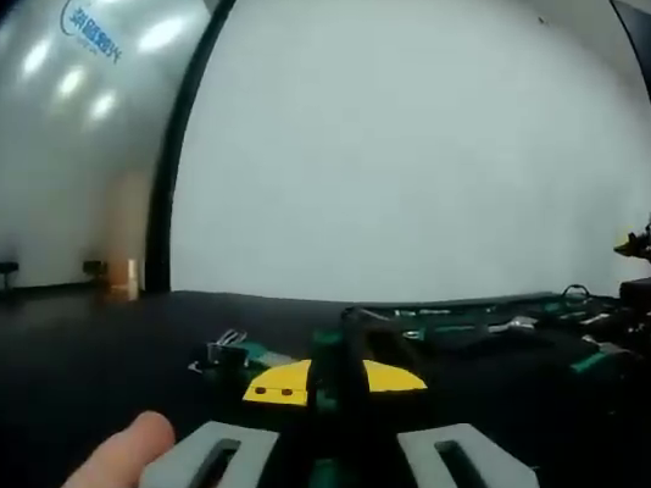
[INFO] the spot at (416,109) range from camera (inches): 25.5
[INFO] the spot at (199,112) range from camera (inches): 25.8
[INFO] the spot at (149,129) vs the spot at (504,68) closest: spot at (149,129)
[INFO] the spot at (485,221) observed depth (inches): 25.1
